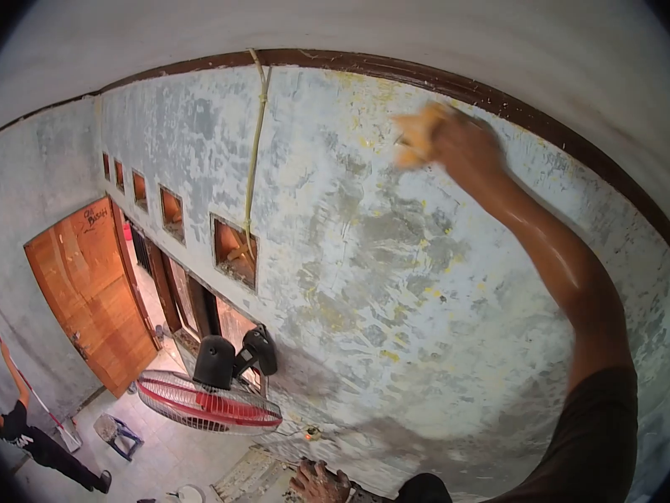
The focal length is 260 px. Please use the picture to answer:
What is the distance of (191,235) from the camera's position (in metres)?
0.805

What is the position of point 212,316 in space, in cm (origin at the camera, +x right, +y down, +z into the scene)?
(-61.9, 32.7, 116.5)

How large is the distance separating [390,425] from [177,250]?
3.405 ft

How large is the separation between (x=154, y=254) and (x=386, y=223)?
1.336m

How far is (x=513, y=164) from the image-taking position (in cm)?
30.0

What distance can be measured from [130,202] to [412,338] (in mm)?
1505

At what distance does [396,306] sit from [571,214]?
0.381 metres

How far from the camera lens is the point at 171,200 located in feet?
3.012

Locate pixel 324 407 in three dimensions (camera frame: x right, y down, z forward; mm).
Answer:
(-42, 591, 853)

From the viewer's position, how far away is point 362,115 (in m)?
0.384

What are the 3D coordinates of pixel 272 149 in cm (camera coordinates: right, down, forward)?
(-12.9, -21.0, 49.2)

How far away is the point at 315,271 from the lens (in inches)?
22.55

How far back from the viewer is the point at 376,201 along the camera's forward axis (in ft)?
1.433

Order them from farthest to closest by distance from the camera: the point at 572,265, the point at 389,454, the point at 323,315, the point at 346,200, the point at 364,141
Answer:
the point at 389,454 → the point at 323,315 → the point at 346,200 → the point at 364,141 → the point at 572,265

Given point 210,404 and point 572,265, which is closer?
point 572,265

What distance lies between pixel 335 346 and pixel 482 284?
0.415 meters

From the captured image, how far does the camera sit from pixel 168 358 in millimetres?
2452

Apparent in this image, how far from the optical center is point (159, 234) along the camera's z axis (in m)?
0.961

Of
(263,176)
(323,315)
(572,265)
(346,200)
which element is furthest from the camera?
(323,315)

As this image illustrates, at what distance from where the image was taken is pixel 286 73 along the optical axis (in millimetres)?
406

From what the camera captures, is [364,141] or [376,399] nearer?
[364,141]

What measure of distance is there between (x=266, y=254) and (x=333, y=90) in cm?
41.7
